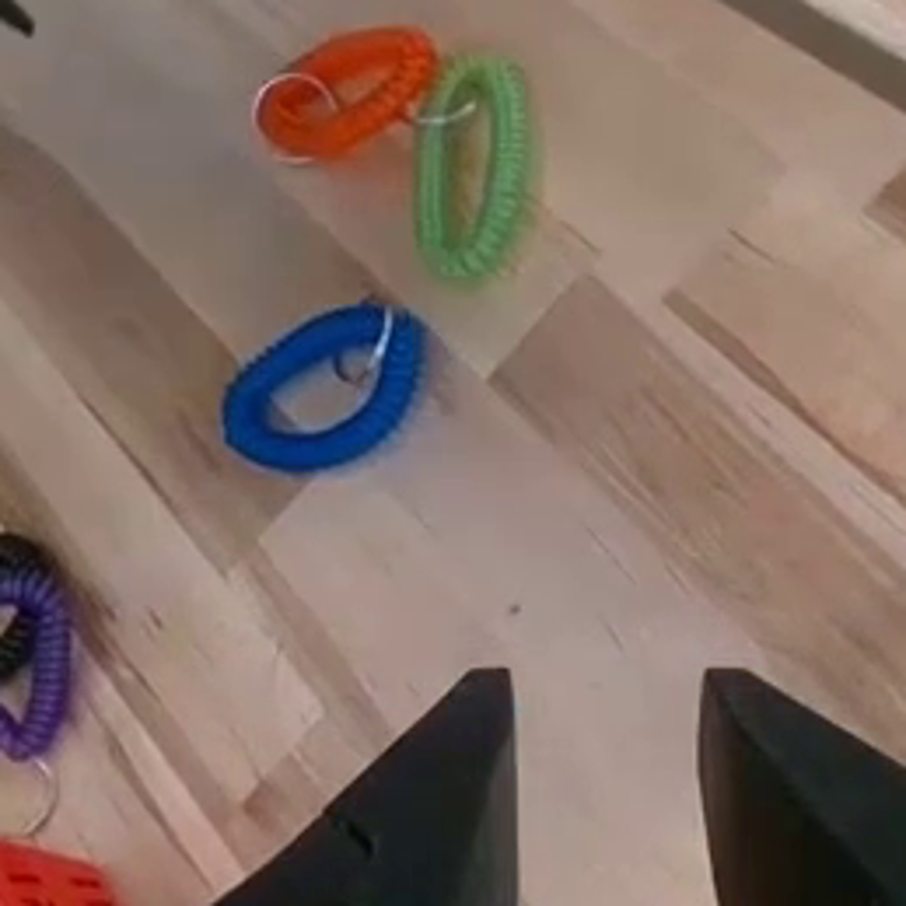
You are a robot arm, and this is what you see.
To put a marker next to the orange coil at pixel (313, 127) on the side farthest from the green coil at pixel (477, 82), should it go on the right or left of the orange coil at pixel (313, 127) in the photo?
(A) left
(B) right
(A)
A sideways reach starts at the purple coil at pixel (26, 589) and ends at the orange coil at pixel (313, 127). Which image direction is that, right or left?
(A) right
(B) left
(A)
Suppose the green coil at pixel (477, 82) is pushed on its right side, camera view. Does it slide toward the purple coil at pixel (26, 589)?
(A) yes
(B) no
(A)
